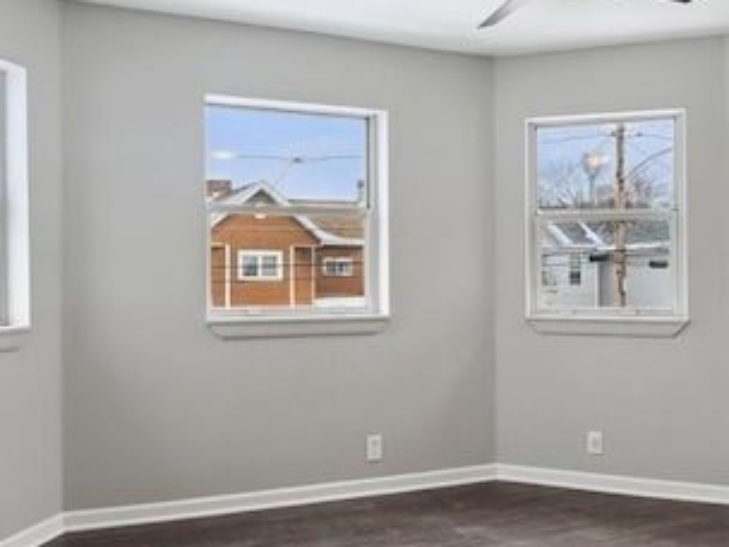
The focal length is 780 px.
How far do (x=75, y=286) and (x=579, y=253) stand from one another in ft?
9.53

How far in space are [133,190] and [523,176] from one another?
2331mm

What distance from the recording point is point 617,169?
4744 millimetres

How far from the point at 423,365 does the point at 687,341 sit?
149 cm

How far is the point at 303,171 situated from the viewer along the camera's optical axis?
173 inches

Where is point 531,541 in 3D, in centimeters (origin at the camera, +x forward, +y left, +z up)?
(375, -78, -126)

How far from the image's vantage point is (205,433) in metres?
4.00

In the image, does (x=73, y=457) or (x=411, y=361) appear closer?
(x=73, y=457)

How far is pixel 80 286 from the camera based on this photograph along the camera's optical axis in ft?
12.2

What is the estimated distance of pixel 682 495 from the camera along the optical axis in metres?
4.53

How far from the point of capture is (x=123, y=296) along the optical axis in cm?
381

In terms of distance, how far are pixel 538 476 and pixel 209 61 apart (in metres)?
3.06

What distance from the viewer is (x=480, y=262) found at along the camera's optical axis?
4789 millimetres

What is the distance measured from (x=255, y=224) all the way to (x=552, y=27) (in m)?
1.90

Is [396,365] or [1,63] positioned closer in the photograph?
[1,63]

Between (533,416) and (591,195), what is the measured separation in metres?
1.37

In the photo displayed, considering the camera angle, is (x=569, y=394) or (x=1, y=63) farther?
(x=569, y=394)

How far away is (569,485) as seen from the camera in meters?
4.68

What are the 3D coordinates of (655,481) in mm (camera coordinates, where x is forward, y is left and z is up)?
(4585, -1649, -1183)

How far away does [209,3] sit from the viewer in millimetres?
3736

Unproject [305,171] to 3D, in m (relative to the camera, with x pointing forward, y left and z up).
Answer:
(4.39, 0.34, 0.58)
